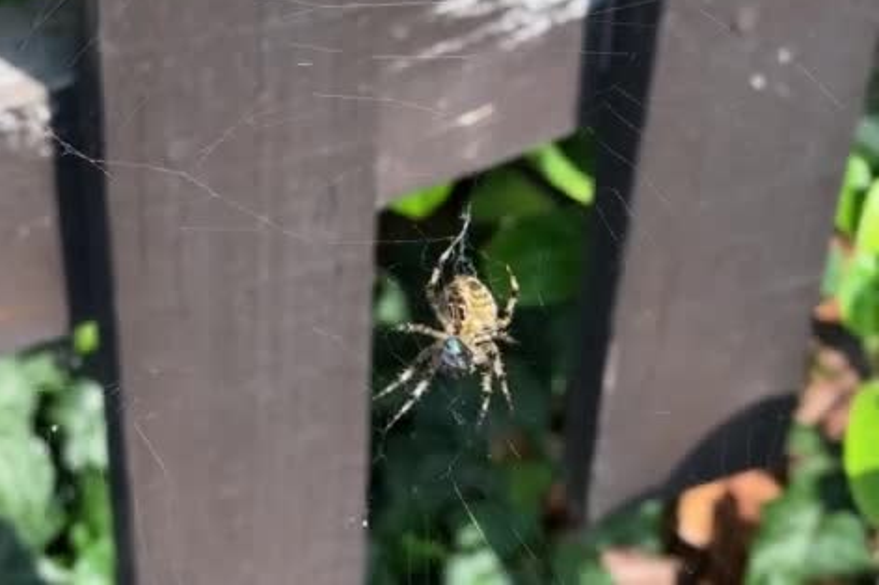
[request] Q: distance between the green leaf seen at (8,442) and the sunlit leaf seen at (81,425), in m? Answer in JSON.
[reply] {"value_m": 0.027}
